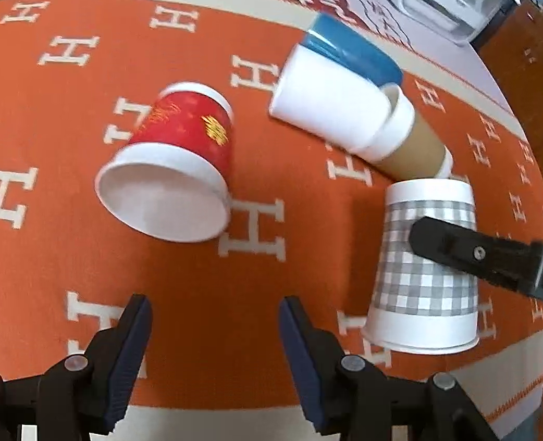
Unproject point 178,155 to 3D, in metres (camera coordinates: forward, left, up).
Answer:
(0.145, 0.043, 0.031)

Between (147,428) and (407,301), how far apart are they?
160 mm

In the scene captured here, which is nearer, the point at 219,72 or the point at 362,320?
the point at 362,320

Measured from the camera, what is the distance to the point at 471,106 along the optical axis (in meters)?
0.47

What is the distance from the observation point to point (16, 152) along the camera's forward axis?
6.82 inches

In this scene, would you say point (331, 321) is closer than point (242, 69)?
Yes

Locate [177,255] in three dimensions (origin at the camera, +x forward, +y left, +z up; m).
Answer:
(0.195, 0.059, -0.022)

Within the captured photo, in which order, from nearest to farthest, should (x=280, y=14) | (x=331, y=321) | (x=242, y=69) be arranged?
(x=331, y=321) → (x=242, y=69) → (x=280, y=14)

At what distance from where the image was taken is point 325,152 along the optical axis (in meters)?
0.28

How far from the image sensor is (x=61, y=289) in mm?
158

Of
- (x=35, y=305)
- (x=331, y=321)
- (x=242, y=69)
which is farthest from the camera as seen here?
(x=242, y=69)

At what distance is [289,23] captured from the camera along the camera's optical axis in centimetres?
34.9

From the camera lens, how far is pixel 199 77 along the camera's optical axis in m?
0.26

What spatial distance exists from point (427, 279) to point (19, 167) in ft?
0.86

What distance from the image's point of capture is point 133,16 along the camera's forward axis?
26.5 centimetres

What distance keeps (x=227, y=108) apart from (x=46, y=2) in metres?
0.28

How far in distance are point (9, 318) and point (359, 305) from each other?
24.2 cm

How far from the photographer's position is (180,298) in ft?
0.61

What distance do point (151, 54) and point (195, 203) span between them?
17.9 cm

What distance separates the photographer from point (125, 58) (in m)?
0.24

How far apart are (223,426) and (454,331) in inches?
5.59

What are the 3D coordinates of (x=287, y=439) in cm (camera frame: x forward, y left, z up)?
(17.6, -1.7, -14.4)

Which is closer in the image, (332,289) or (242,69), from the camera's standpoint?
(332,289)
